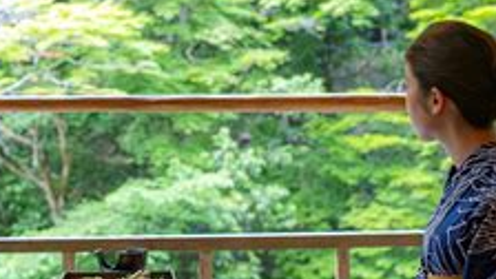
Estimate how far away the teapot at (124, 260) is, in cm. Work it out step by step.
Edge pixels: (94, 255), (147, 255)
Physical size ≈ 12.0 cm
Size in the image = 147 − 94 = 53 px
Focal length ≈ 1400 px
Depth = focal length × physical size / size in the image = 1400 × 12.0 / 53 = 317.0 cm
